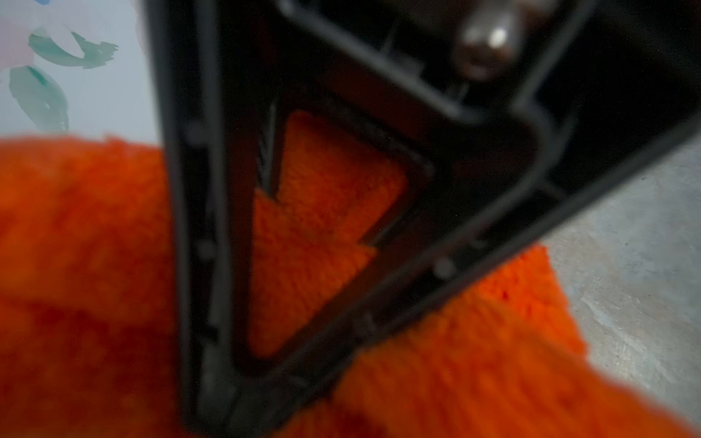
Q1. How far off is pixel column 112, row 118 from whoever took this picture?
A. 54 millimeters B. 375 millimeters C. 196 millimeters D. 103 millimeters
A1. B

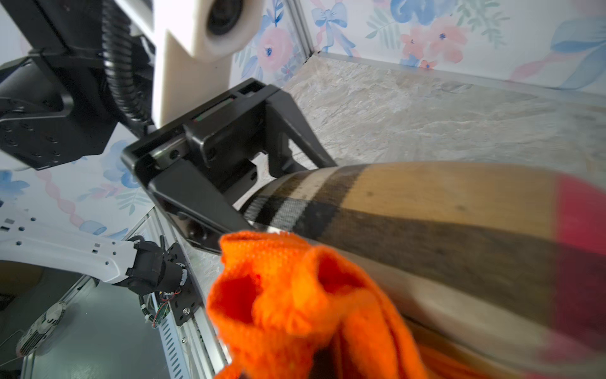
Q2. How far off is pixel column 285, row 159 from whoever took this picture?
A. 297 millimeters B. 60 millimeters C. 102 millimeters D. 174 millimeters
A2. D

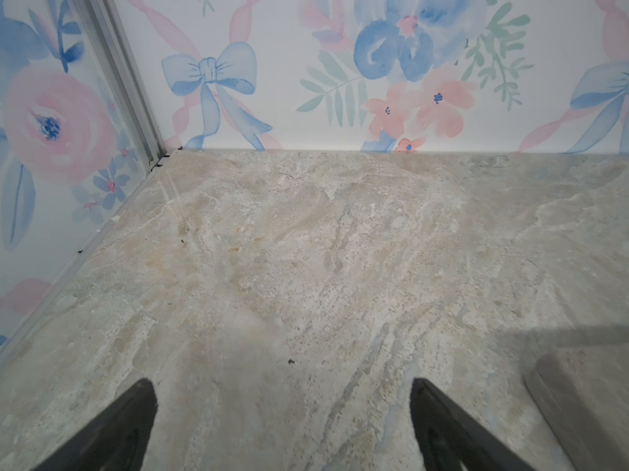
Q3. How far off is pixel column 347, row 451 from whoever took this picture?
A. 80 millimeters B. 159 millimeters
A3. B

